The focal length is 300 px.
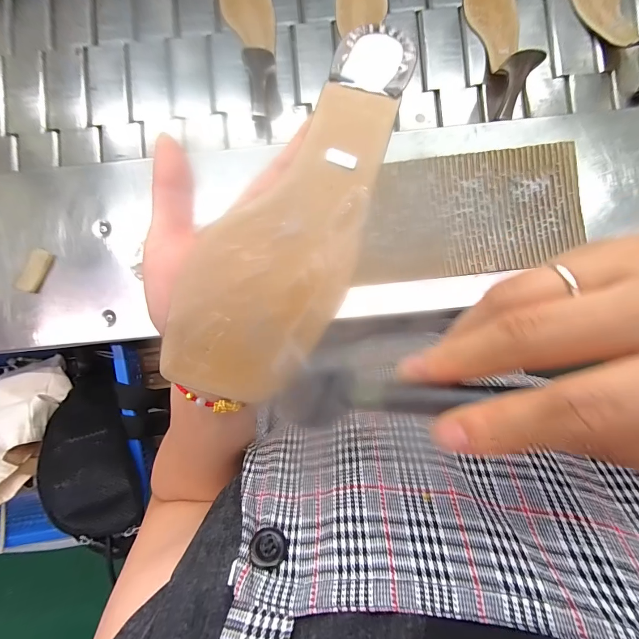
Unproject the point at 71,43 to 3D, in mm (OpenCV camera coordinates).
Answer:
(-388, -432, 476)

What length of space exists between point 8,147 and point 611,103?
0.921 meters

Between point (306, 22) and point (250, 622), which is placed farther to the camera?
point (306, 22)

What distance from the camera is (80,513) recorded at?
1.192 ft

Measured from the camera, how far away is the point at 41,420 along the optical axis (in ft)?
1.457

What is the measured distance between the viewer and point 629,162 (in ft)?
1.337

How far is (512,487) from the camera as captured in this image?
0.164 meters

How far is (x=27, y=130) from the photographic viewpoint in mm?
475

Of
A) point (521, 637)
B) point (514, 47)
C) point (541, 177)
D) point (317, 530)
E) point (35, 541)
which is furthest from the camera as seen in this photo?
point (35, 541)

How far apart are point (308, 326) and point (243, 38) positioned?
1.819 feet

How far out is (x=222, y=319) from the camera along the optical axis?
0.497 ft

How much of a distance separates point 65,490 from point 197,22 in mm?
704

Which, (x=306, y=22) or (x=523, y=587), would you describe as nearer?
(x=523, y=587)

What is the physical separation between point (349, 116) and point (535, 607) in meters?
0.240

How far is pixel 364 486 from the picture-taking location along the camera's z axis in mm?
172

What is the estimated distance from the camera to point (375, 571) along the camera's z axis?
14.3cm

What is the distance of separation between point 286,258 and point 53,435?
0.506 meters

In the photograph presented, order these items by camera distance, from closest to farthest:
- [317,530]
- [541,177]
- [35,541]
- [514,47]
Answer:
1. [317,530]
2. [541,177]
3. [514,47]
4. [35,541]

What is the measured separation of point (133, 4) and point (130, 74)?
0.414ft

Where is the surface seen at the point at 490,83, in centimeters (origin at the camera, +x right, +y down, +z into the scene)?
(25.5, -35.2, 45.4)

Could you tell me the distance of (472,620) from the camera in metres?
0.129

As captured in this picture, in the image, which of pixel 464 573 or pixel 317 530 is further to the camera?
pixel 317 530

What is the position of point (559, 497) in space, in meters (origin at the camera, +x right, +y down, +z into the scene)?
(0.122, 0.091, 0.155)
